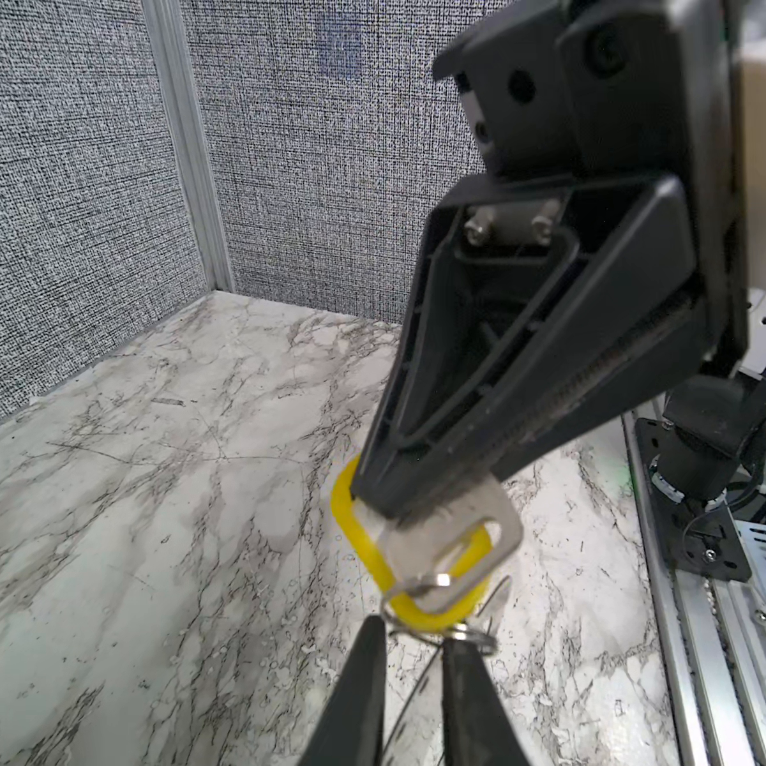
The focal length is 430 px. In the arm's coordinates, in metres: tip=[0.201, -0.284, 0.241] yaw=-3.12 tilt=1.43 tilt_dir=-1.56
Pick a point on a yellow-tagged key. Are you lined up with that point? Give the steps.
Yellow-tagged key: pixel (500, 524)
Spot straight below the gripper: (407, 641)
Error right in the image: about 0.016 m
Error up in the image: about 0.002 m
Image right, in the arm's axes = (cos(yaw), sin(yaw)) = (cos(-3.12), sin(-3.12)) = (-1.000, -0.022)
Image up, in the arm's axes = (-sin(yaw), cos(yaw)) = (0.022, -1.000)
Move = error right * image right + error up * image up = 0.016 * (-1.000, -0.022) + 0.002 * (0.022, -1.000) = (-0.016, -0.002) m
Goal = tip + move = (0.201, -0.284) + (-0.016, -0.002) = (0.185, -0.286) m
Length of the move = sqrt((-0.016)^2 + (-0.002)^2) = 0.016 m
Lined up (within 0.02 m)? 0.016 < 0.02, so yes
